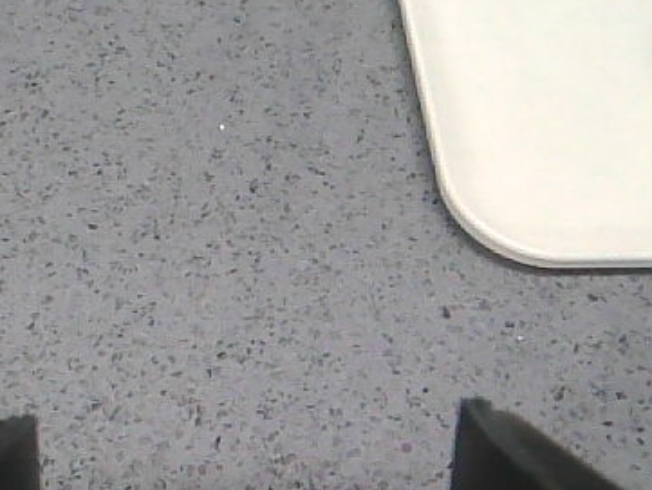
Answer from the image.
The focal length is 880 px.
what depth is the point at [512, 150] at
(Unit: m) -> about 0.321 m
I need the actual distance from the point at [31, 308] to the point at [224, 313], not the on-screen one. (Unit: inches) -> about 2.3 in
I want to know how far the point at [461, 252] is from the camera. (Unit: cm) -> about 29.5 cm
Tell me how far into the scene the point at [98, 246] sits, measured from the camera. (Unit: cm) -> about 27.2 cm
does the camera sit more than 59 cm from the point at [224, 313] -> no
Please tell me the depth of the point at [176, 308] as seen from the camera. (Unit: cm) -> about 26.6 cm
